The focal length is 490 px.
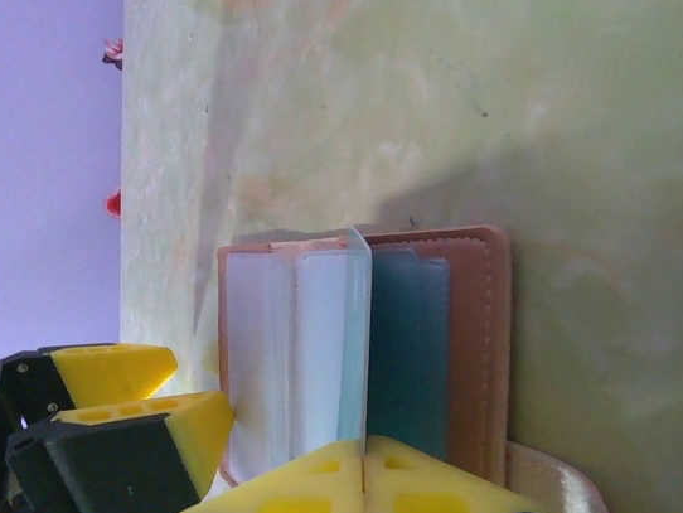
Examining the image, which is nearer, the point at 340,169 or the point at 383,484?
the point at 383,484

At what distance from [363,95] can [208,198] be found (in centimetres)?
14.4

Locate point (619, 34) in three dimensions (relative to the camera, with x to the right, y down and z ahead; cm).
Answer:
(4.3, -3.4, 7.5)

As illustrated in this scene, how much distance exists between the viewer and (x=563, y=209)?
0.083 meters

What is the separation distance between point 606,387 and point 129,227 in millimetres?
470

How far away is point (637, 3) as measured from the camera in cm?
7.3

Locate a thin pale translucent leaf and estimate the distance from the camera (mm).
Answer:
[352,327], 119 mm

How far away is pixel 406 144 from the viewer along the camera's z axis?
0.119 m

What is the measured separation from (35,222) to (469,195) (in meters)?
0.590

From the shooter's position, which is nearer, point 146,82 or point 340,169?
point 340,169

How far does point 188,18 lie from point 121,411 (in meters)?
0.231

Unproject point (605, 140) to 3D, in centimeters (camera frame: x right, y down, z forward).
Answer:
(4.2, -1.8, 7.7)

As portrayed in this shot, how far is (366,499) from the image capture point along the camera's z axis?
0.067 metres

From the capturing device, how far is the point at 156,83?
0.372m

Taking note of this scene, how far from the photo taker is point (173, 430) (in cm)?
16.9

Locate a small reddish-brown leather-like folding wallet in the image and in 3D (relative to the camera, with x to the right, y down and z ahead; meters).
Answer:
[495, 345], at (0.029, 0.017, 0.090)

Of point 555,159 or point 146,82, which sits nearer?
point 555,159

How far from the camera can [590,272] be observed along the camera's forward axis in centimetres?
7.8

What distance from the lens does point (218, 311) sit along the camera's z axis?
0.747 ft
